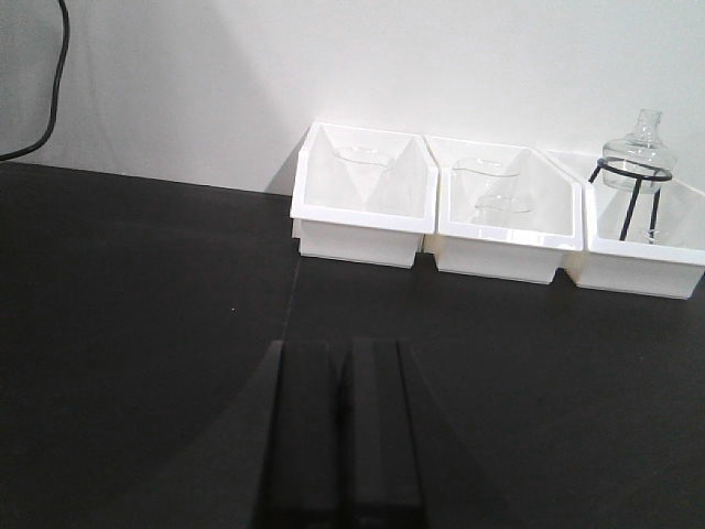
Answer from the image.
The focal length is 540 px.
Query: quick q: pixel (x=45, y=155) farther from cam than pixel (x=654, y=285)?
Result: Yes.
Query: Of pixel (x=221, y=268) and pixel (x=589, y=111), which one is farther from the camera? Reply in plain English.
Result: Pixel (x=589, y=111) is more distant.
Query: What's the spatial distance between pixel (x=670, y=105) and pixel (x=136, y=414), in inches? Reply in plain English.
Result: 29.9 inches
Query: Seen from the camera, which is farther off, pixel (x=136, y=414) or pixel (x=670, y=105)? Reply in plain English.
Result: That would be pixel (x=670, y=105).
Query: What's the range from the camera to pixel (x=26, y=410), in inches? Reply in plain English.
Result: Depth: 13.9 inches.
